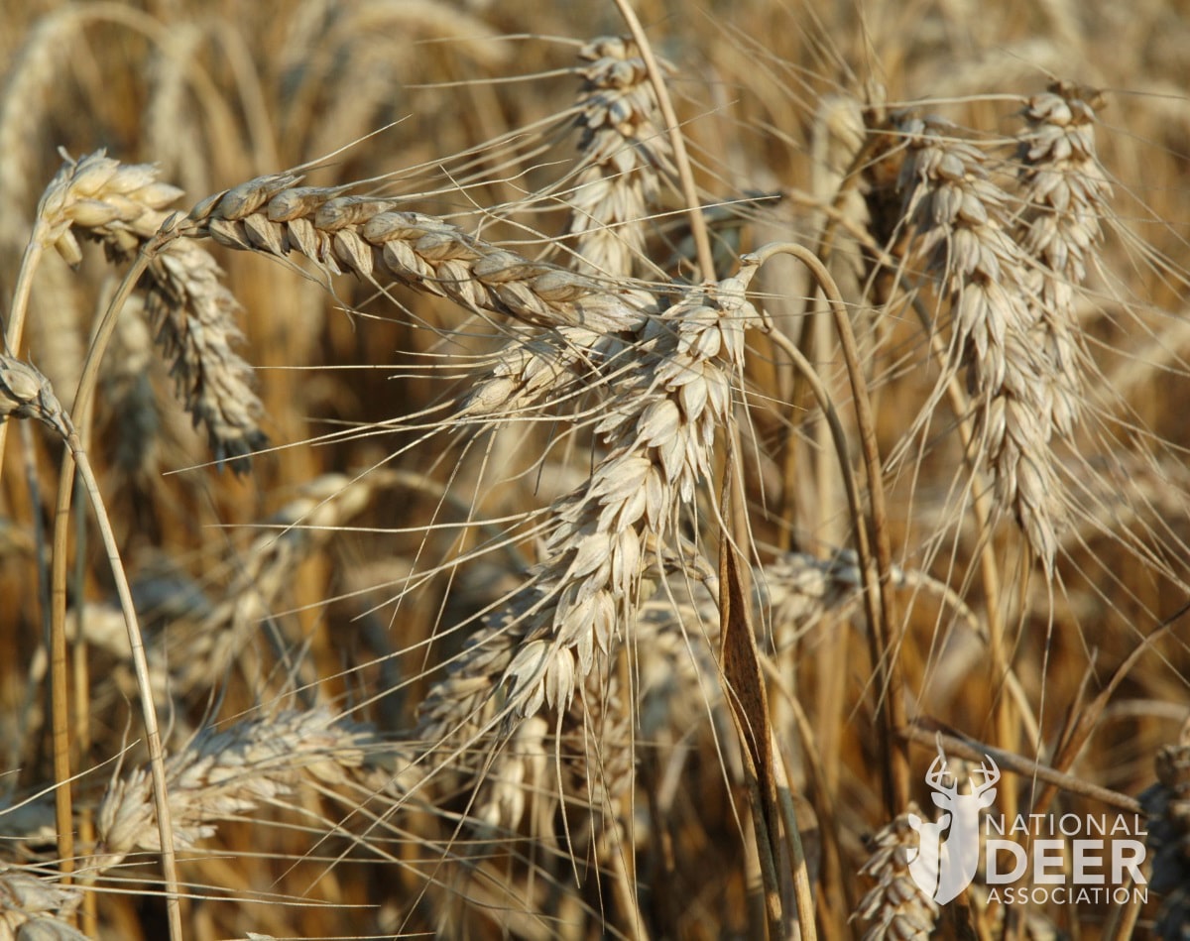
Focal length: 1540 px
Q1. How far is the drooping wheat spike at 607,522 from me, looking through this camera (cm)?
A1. 26.9

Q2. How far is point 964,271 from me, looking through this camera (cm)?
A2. 32.3

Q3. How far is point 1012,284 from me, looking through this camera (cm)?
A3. 32.8

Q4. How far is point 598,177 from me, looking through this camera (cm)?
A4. 35.1

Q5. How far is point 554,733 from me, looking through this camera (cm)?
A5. 33.4

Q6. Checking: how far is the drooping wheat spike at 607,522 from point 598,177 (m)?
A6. 0.112

